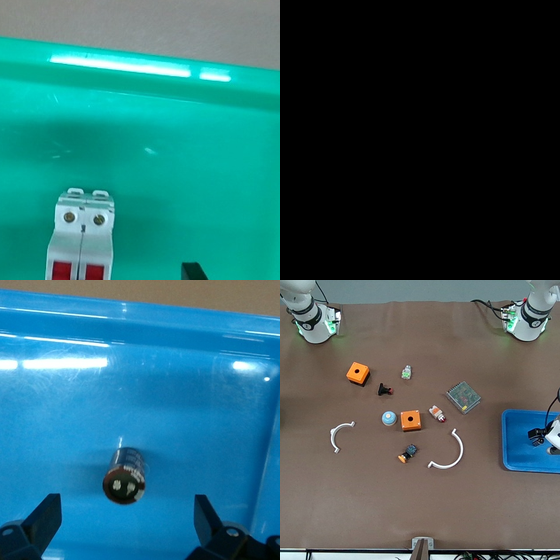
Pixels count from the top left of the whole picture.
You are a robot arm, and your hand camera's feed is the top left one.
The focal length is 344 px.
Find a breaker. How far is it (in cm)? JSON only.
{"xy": [79, 271], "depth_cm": 18.5}
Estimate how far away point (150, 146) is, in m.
0.24
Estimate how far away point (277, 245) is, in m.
0.25
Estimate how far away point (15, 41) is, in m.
0.21
